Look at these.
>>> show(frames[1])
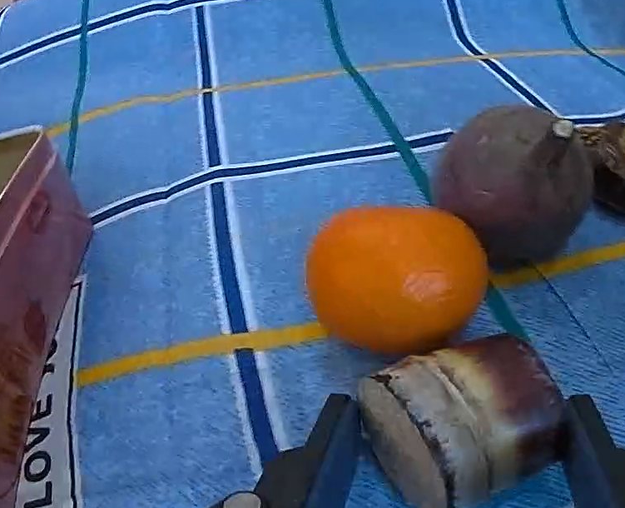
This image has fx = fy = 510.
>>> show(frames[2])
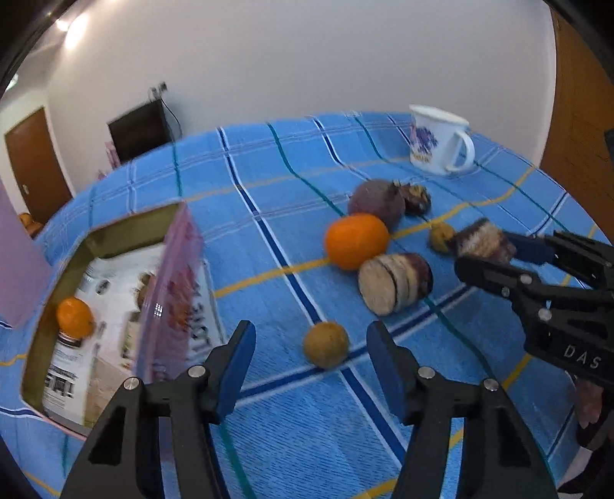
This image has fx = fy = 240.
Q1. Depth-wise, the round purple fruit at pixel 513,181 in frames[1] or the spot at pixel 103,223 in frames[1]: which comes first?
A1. It looks like the round purple fruit at pixel 513,181 in frames[1] is nearer.

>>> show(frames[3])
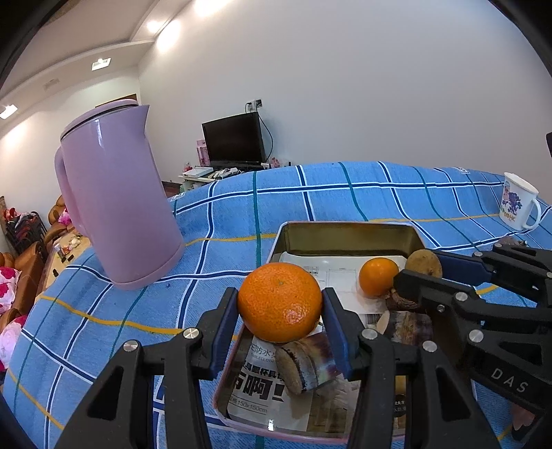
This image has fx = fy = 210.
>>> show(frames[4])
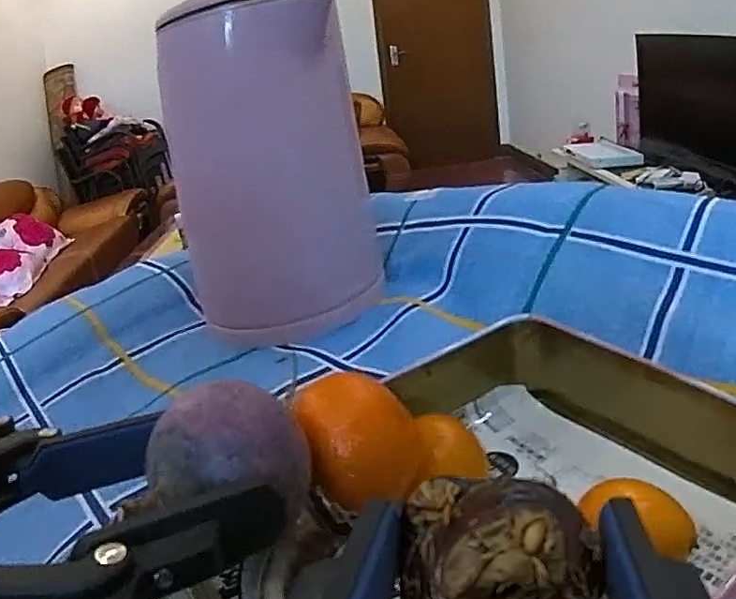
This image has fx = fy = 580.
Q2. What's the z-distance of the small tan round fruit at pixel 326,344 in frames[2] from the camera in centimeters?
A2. Around 11.9 centimeters.

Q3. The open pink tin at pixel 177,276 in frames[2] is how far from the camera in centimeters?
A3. I'd say 14.4 centimeters.

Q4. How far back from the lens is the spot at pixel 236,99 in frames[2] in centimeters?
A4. Roughly 113.3 centimeters.

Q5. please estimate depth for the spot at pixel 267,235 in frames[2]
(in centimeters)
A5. Depth: 20.6 centimeters.

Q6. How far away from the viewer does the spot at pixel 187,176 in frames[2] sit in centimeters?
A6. It's about 28.1 centimeters away.

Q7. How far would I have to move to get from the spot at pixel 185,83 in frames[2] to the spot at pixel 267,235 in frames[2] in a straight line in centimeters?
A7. I get 166.9 centimeters.

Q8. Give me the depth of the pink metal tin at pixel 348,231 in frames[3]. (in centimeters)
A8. That's 22.3 centimeters.

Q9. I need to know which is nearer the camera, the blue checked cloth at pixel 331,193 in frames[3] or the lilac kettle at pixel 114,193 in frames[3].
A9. Closer: the lilac kettle

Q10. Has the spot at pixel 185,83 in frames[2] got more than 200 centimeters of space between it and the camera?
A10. No

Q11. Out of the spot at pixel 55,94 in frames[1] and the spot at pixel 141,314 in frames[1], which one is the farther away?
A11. The spot at pixel 55,94 in frames[1], it's more distant.

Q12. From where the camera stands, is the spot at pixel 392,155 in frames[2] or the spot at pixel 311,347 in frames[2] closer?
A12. The spot at pixel 311,347 in frames[2], I think.

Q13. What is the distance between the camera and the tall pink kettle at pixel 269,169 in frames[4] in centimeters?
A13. Estimated at 34.0 centimeters.

